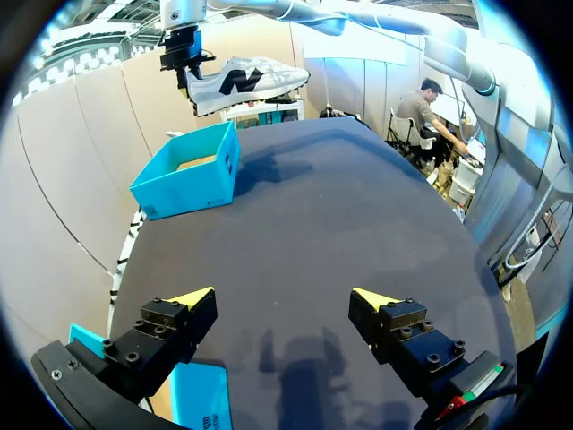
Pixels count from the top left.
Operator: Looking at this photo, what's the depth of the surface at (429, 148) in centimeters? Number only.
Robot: 158.2
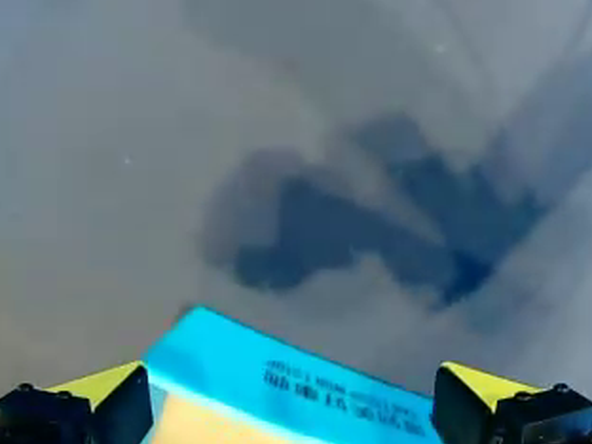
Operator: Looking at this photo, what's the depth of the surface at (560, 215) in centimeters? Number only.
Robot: 34.9
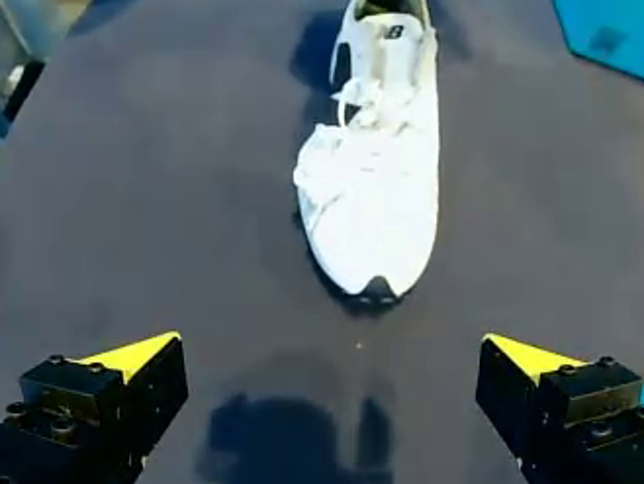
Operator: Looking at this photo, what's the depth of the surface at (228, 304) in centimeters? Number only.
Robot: 30.9
